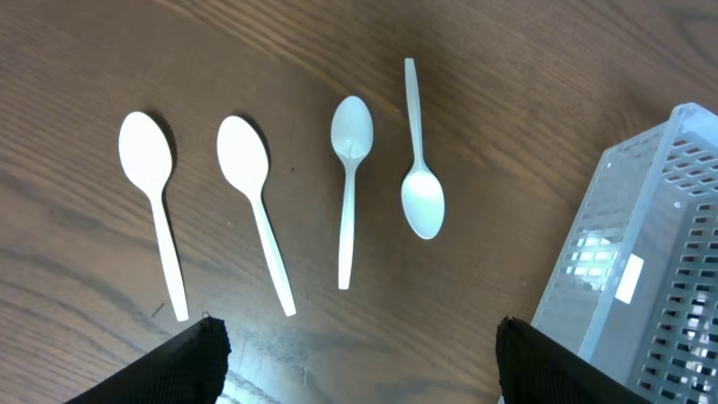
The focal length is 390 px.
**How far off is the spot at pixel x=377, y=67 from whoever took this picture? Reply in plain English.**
The estimated depth of the spot at pixel x=377, y=67 from the camera is 355 mm.

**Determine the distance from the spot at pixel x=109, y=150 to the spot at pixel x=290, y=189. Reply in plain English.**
The real-world distance between the spot at pixel x=109, y=150 and the spot at pixel x=290, y=189 is approximately 150 mm.

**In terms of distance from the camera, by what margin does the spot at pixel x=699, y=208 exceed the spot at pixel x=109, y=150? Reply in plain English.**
The depth of the spot at pixel x=699, y=208 exceeds that of the spot at pixel x=109, y=150 by 52 mm.

